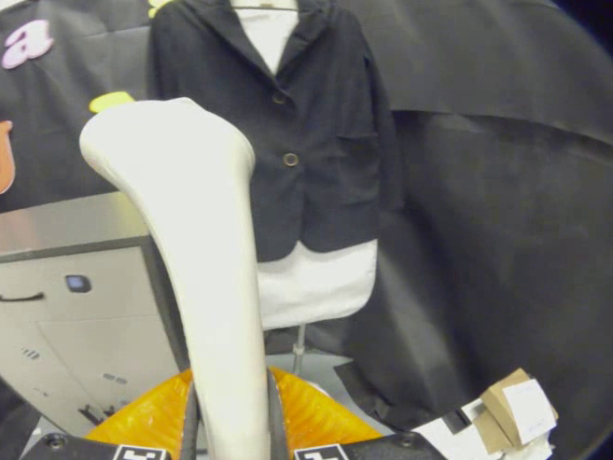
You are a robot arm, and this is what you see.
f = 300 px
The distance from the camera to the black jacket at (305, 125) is 0.483 metres.
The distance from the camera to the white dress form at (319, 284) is 0.570 metres.
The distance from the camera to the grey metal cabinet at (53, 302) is 0.339 metres.
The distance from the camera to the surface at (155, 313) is 0.420 metres.
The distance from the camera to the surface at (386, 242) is 1.017 metres.
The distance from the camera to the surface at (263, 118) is 0.457 metres.
